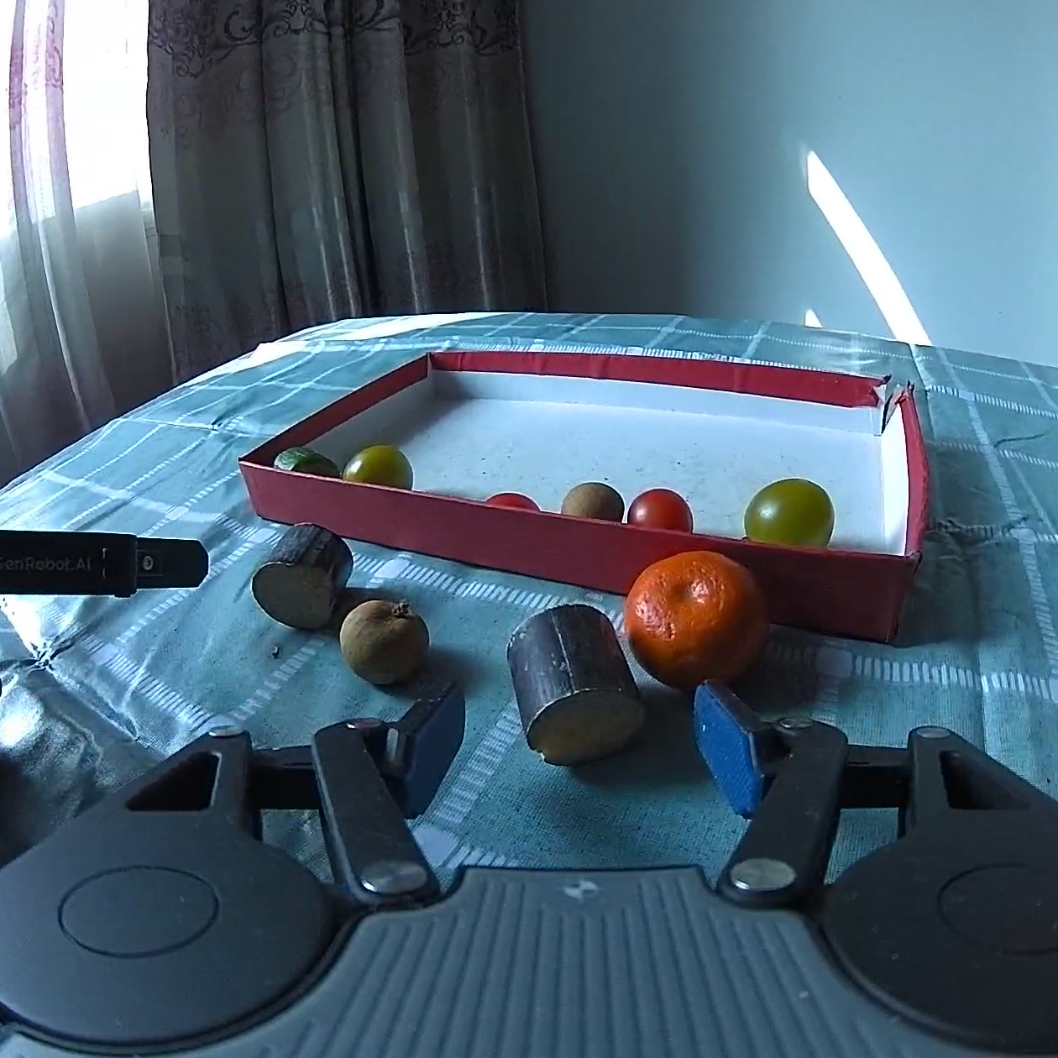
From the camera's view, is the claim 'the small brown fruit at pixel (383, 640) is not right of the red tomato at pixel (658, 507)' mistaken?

No

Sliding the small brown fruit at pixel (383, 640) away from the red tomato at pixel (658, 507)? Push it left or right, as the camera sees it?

Left

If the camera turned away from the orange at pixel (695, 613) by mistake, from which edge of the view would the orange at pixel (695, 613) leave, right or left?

Right

